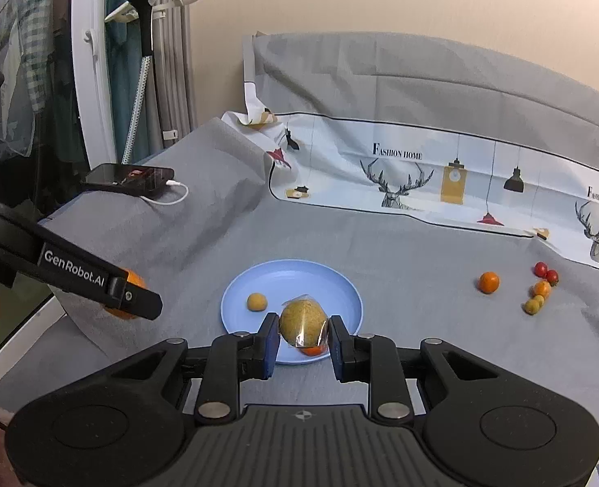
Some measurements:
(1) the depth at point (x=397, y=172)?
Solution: 72.7 cm.
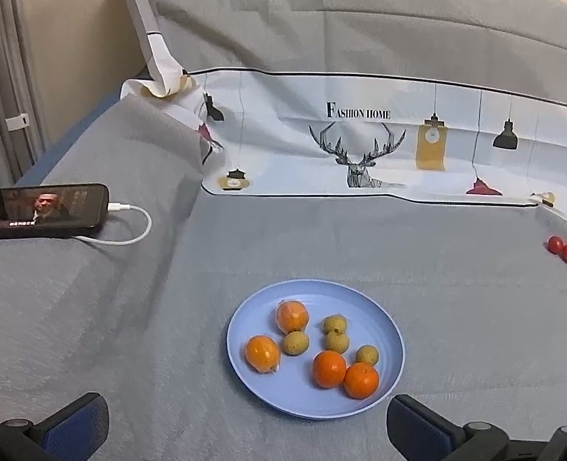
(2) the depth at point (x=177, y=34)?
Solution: 72.5 cm.
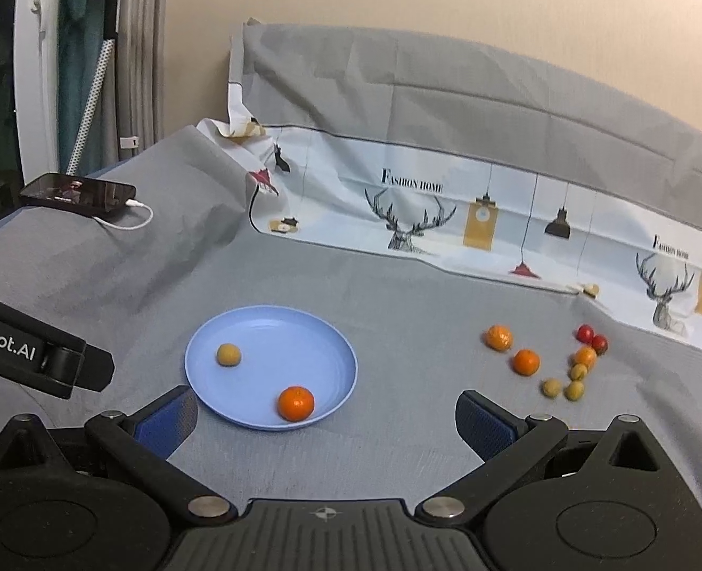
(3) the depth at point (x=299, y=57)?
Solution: 74.3 cm.
